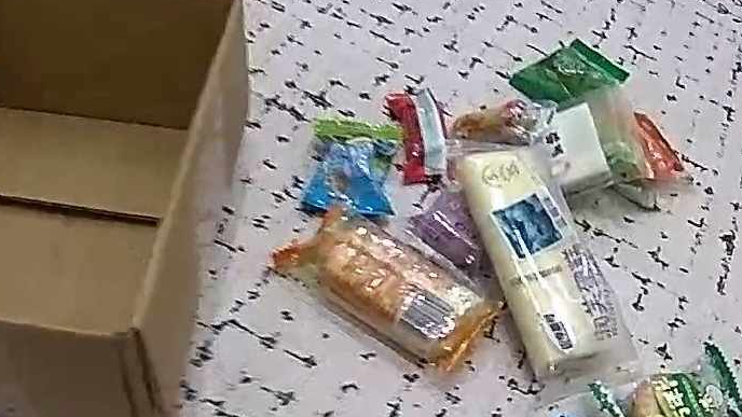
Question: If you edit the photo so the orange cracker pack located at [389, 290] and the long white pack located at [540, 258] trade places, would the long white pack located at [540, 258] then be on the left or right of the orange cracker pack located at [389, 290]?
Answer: Left

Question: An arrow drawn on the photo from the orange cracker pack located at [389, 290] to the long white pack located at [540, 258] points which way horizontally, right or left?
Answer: Right

